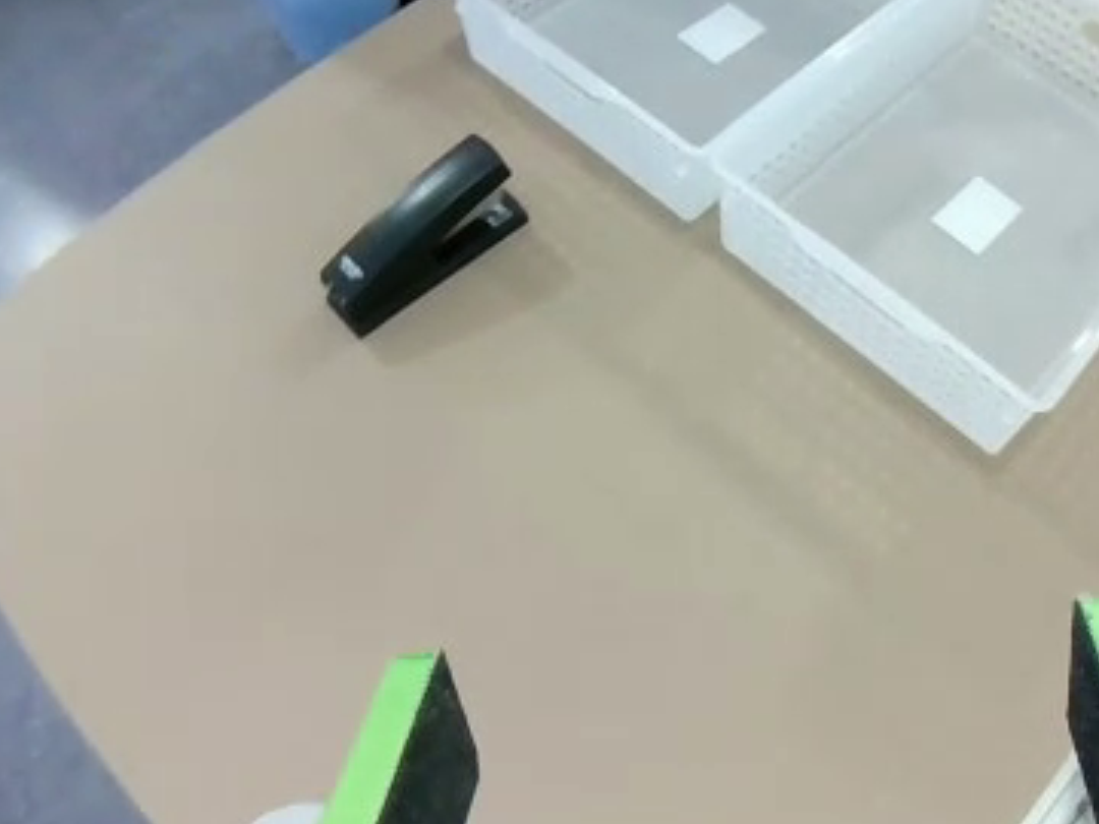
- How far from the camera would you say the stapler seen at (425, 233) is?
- Estimated at 22.1 inches.
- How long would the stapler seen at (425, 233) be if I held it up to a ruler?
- Approximately 4.6 inches.
